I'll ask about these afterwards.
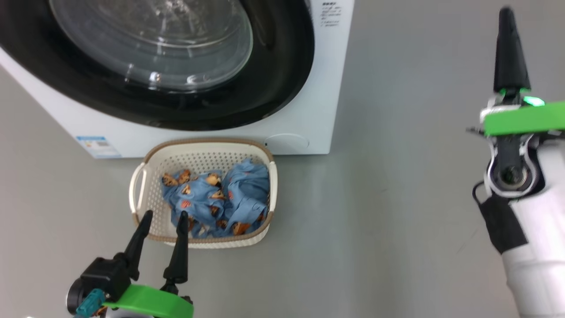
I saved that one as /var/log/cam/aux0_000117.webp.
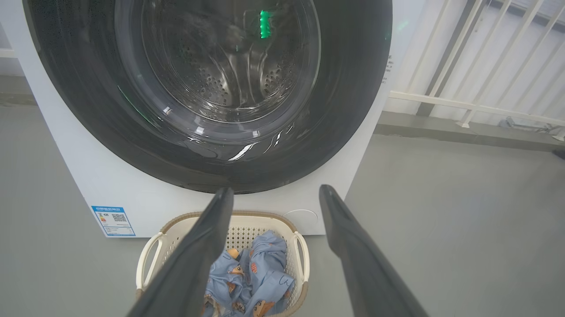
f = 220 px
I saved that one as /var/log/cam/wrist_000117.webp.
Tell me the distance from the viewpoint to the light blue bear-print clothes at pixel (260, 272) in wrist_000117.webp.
Roughly 416 millimeters
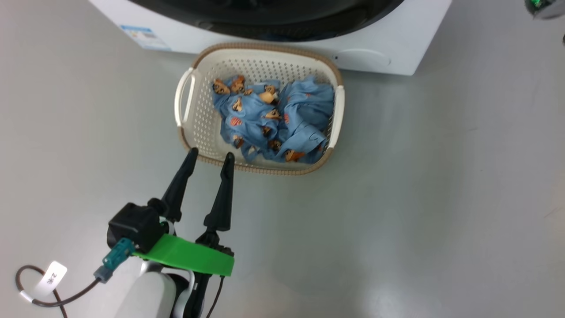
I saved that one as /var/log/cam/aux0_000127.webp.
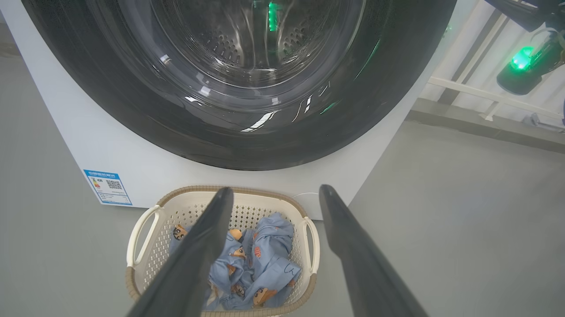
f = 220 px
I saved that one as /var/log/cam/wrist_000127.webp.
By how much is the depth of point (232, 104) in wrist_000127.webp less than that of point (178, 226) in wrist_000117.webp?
111 millimeters
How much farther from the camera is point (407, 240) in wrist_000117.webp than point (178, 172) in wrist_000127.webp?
245 millimeters
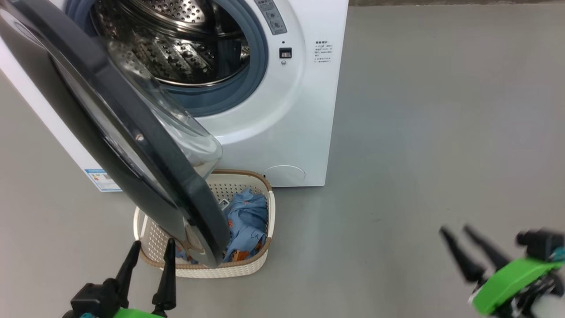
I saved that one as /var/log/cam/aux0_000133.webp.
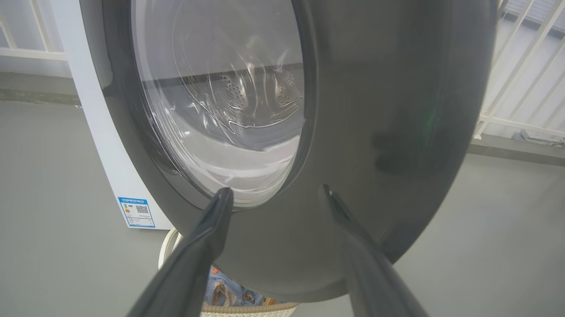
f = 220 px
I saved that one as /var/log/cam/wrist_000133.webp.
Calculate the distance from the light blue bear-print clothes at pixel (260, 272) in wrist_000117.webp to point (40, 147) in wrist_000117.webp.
Roughly 964 millimeters
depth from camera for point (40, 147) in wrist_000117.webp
Roughly 767 millimeters
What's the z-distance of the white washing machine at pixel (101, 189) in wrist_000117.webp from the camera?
Roughly 426 millimeters
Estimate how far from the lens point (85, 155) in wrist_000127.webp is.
Roughly 383 millimeters
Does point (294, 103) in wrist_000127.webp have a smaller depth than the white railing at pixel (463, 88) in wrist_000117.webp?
Yes
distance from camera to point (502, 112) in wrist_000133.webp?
Roughly 1326 millimeters
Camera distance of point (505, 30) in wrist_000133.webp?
Roughly 1055 millimeters
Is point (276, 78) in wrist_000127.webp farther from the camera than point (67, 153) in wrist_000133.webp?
No
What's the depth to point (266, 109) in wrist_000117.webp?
Roughly 420 millimeters
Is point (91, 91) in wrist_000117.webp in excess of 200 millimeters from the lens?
Yes
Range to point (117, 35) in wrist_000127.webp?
Roughly 263 millimeters
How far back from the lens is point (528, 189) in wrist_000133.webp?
Roughly 1103 millimeters
